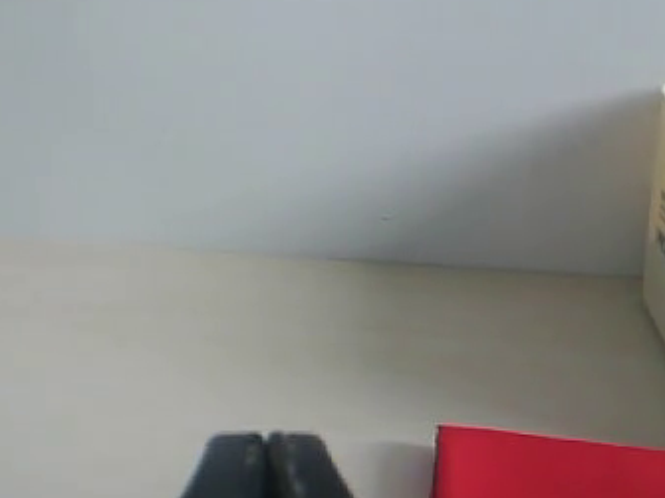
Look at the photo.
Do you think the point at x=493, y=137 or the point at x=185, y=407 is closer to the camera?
point at x=185, y=407
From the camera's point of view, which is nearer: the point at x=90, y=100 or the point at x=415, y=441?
point at x=415, y=441
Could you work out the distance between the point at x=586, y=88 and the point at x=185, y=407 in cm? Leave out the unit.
31.6
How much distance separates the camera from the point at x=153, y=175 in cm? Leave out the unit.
67.1
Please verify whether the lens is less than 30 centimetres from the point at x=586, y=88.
no
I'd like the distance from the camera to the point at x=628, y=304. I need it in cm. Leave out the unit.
65.1
